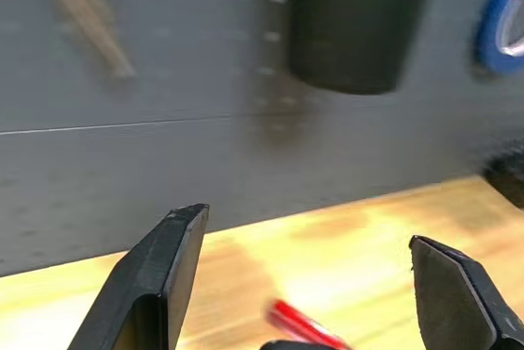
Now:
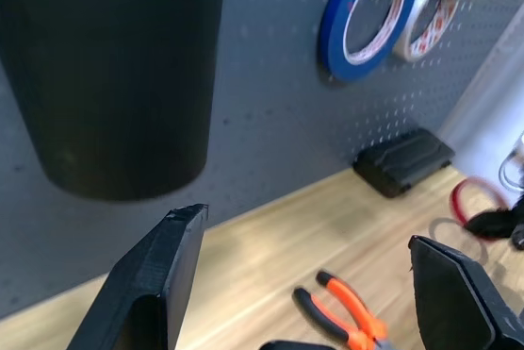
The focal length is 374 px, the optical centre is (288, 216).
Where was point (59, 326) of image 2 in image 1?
[213, 256]
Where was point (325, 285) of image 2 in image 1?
hidden
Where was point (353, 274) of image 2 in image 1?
hidden
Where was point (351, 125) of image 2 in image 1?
[491, 125]
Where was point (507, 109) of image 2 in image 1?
out of view
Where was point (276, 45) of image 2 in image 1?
[439, 29]
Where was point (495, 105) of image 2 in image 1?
out of view
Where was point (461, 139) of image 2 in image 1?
out of view
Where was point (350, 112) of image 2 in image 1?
[492, 111]
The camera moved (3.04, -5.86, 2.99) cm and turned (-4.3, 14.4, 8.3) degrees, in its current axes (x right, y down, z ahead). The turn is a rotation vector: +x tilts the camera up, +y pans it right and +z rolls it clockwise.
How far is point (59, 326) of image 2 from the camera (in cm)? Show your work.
Same point in image 1: (213, 256)
Lens distortion: small
With the camera's turn undone = (213, 256) rotated by (4.3, -14.4, -8.3) degrees = (114, 248)
Disparity in y = 248 - 326 = -78 px
Pixels from centre = 248 - 216 = 32 px
Depth = (focal length * move down - pixels from centre * move ahead) / disparity = (374 * (-5.86) - 32 * 2.99) / (-78) = (-2191.64 - 95.68) / (-78) = -2287.32 / (-78) = 29.3 cm
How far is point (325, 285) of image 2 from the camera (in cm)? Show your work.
Same point in image 1: hidden, so can't triangulate
Depth ≈ 37.0 cm
